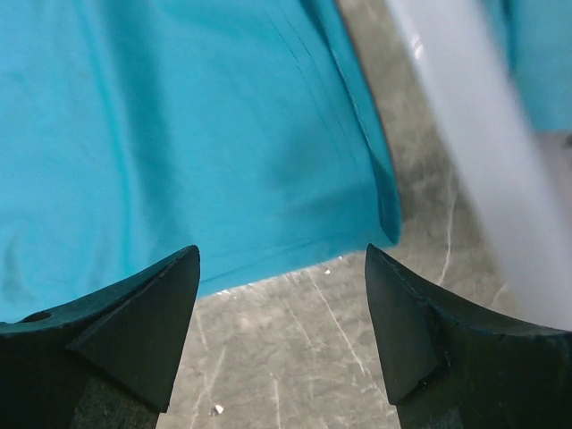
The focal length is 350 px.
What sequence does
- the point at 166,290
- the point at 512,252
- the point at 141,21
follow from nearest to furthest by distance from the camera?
the point at 166,290, the point at 512,252, the point at 141,21

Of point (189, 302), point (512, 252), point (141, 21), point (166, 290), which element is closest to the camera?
point (166, 290)

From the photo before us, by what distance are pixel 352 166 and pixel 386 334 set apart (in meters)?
0.091

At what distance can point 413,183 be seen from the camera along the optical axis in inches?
6.86

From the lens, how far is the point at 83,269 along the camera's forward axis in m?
0.253

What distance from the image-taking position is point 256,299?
21.9cm

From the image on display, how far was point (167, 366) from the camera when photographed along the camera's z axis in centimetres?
11.3

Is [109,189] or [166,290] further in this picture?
[109,189]

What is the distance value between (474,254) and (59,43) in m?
0.264

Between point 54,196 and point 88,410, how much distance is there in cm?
21.5

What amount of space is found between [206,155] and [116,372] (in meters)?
0.139

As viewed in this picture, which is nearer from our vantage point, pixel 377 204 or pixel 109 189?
pixel 377 204

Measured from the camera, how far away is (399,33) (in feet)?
0.521

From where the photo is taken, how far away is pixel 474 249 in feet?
0.572

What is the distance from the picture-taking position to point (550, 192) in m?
0.158

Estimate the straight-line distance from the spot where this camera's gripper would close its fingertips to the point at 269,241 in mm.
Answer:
56

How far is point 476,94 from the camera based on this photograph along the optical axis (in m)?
0.156

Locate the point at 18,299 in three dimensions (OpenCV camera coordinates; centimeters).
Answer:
(-22.5, 7.1, 28.4)

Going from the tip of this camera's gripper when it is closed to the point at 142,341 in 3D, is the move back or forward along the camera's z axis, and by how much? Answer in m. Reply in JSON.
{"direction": "back", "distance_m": 0.055}

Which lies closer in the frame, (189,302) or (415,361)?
(415,361)

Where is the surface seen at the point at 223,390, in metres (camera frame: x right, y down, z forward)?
(-0.049, 0.125, 0.247)

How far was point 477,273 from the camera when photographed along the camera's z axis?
177 millimetres

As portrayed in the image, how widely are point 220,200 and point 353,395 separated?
0.145m

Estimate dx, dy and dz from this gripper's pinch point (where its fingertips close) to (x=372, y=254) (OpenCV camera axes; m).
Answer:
(0.036, -0.002, -0.012)

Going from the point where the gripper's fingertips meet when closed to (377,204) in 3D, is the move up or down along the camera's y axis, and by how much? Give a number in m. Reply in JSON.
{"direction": "up", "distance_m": 0.023}

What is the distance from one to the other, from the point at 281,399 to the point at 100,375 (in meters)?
0.187

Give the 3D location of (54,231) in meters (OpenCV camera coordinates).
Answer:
(-0.173, 0.014, 0.252)
